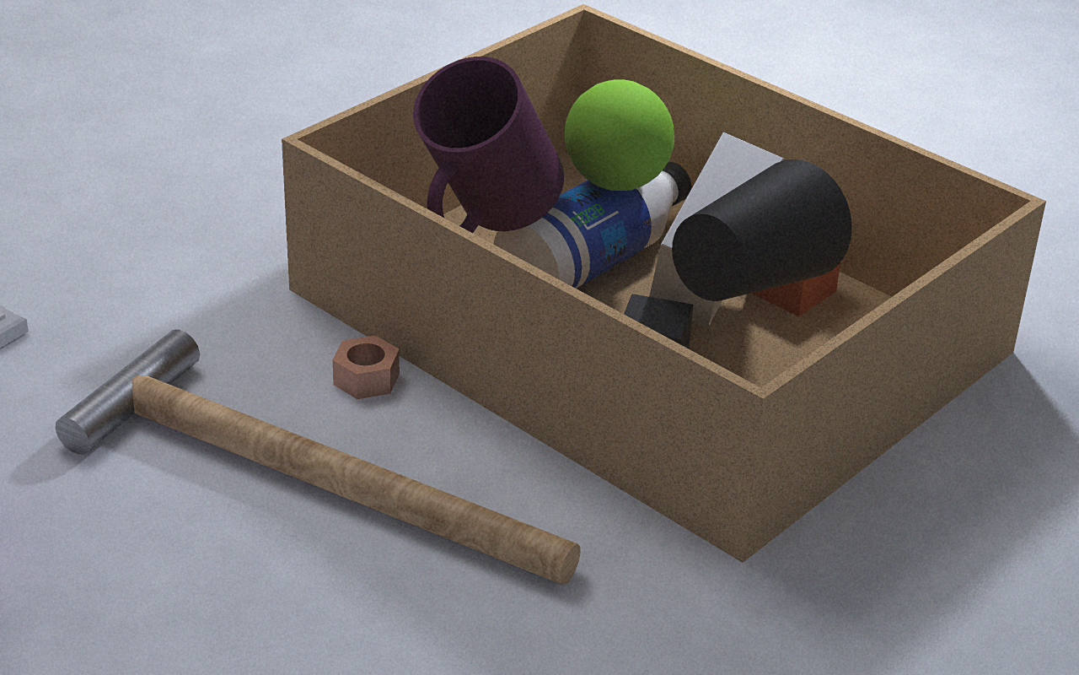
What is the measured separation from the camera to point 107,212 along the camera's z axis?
1.406 metres

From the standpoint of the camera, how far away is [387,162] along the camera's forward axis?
4.400ft

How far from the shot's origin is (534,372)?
46.35 inches

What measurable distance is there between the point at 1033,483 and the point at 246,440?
48.6 cm

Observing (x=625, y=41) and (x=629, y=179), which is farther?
(x=625, y=41)

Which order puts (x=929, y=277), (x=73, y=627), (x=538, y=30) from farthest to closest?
(x=538, y=30), (x=929, y=277), (x=73, y=627)

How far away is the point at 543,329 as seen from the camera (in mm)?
1153

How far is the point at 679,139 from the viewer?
1.424 metres

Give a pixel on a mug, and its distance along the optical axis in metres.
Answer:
[497, 166], 1.226 metres

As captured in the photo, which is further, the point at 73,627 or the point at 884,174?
the point at 884,174

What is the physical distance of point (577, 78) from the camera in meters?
1.468

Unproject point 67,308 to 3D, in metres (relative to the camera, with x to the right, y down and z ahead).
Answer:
(-0.322, -0.020, 1.304)

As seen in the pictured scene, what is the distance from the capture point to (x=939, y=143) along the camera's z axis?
153.4 centimetres

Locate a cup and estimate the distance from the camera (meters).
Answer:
[764, 233], 1.137 meters

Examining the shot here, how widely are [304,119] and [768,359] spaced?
46.6 cm

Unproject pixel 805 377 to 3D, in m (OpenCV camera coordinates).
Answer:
(0.150, 0.023, 1.073)

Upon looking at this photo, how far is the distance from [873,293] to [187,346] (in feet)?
1.569

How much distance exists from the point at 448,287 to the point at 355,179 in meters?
0.095

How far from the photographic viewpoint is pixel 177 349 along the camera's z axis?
1228 mm
